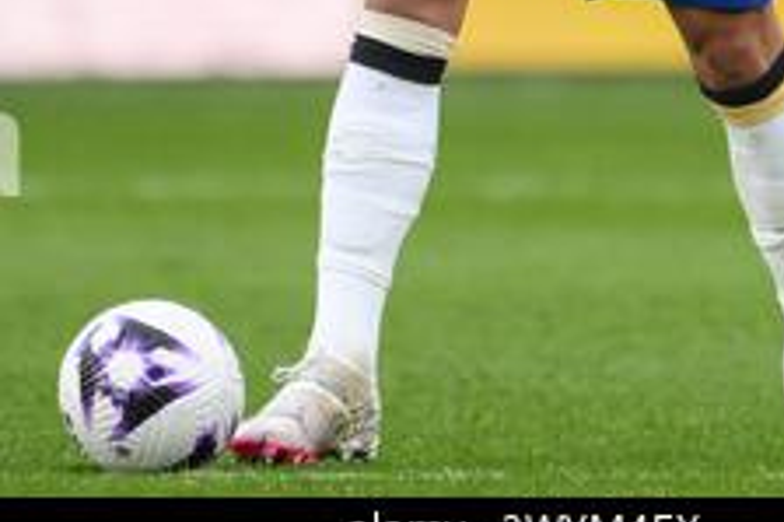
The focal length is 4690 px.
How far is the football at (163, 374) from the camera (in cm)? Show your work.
Endpoints: (57, 385), (246, 385)
Actual size ≈ 29.7 cm
Apparent size = 246 - 57 = 189 px
Distance = focal length · actual size / apparent size = 4690 · 29.7 / 189 = 737.0 cm
